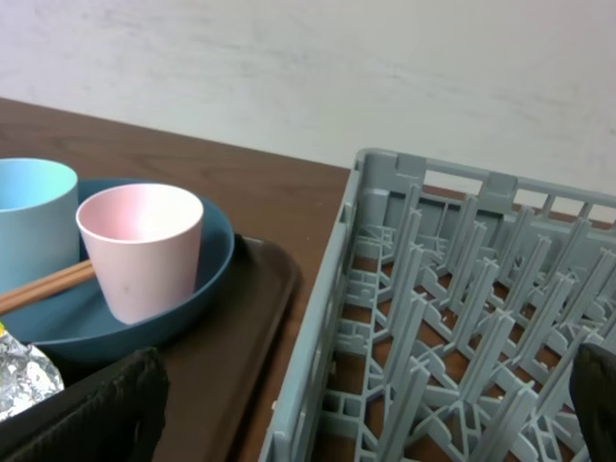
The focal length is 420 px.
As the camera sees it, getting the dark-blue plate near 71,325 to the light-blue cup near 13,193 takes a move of 49 millimeters to the left, 92 millimeters up and 11 millimeters forward.
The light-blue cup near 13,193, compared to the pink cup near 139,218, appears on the left side in the image.
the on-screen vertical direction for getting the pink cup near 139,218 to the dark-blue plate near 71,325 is down
